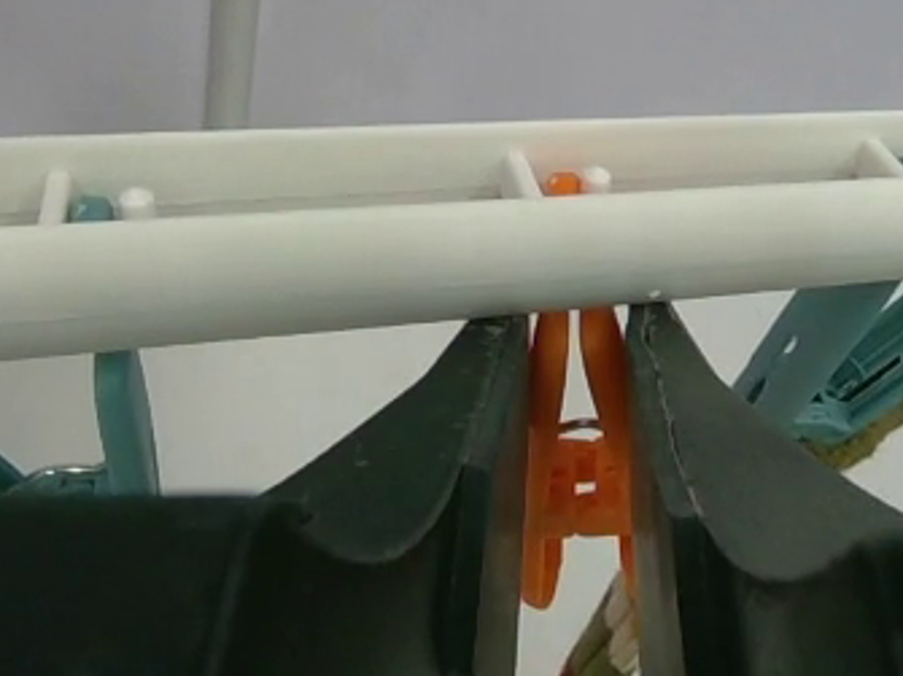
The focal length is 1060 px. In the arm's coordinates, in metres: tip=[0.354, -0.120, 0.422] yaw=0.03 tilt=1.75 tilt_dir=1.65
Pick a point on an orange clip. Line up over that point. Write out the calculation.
Orange clip: pixel (575, 478)
Where the gripper would land: (575, 320)
Offset right in the image ≈ 0.002 m
Offset up in the image ≈ -0.018 m
Image right, in the arm's axes = (cos(yaw), sin(yaw)) = (cos(0.03), sin(0.03)) = (1.000, 0.030)
Image up, in the arm's axes = (-sin(yaw), cos(yaw)) = (-0.030, 1.000)
Move = offset right × image right + offset up × image up = 0.002 × (1.000, 0.030) + (-0.018) × (-0.030, 1.000) = (0.003, -0.018) m
New position = tip + move = (0.354, -0.120) + (0.003, -0.018) = (0.357, -0.138) m
Distance to move = √(0.003² + (-0.018)²) = 0.018 m
Lined up before the move (within 0.02 m)? 0.018 < 0.02, so yes
